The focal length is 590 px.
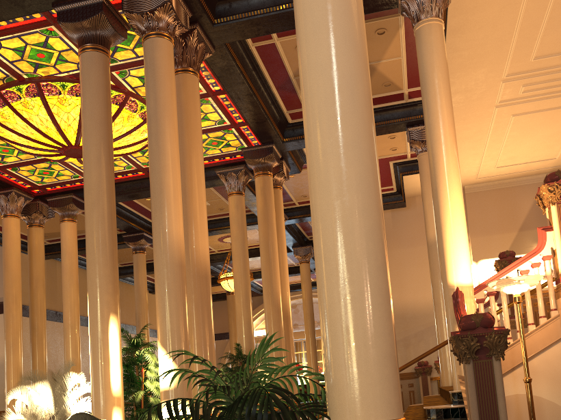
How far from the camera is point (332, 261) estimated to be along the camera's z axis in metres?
2.72

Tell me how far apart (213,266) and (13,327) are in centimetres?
1019

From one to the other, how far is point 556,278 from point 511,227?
9920 millimetres

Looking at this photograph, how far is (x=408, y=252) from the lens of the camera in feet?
55.0

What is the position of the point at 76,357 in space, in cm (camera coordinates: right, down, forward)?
(-439, 320, 1280)

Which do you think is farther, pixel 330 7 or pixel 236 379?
pixel 330 7

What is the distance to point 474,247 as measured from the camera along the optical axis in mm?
16145

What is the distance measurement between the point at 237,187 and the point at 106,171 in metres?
5.77

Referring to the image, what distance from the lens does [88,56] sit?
7616 millimetres

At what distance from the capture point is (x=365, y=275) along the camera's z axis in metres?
2.66

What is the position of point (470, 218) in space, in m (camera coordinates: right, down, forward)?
(5.24, 0.22, 16.40)

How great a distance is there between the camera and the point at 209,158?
1305 cm

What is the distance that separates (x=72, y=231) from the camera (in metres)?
13.6

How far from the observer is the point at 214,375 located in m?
2.90

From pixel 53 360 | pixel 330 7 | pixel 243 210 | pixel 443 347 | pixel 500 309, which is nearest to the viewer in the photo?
pixel 330 7

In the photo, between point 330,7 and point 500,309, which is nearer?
point 330,7

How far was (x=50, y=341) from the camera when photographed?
1834 cm

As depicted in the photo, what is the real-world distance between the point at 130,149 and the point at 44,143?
1496 mm

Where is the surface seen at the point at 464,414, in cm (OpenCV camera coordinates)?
(194, 211, 585)

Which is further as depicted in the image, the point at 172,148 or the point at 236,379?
the point at 172,148

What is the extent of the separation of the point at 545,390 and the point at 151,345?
15.9 feet

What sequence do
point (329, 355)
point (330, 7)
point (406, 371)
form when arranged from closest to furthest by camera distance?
point (329, 355), point (330, 7), point (406, 371)

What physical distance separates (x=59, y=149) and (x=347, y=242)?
9.08 m
